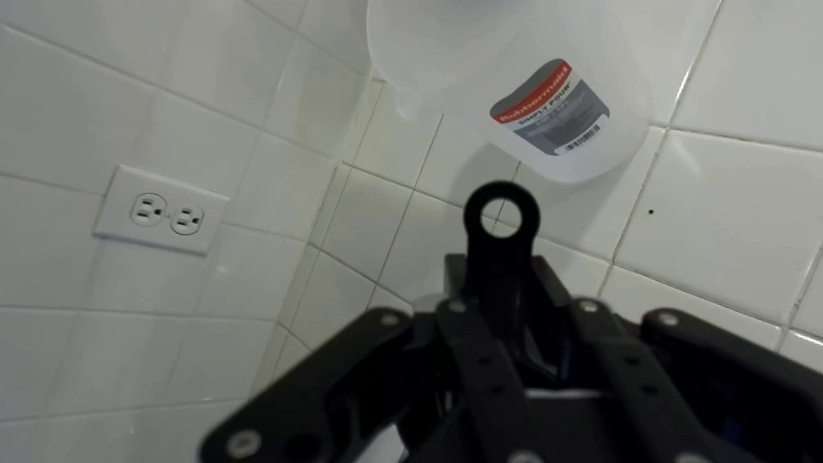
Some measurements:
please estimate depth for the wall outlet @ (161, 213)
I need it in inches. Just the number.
19
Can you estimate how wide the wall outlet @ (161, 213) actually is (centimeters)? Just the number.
7
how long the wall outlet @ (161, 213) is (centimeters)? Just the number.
11
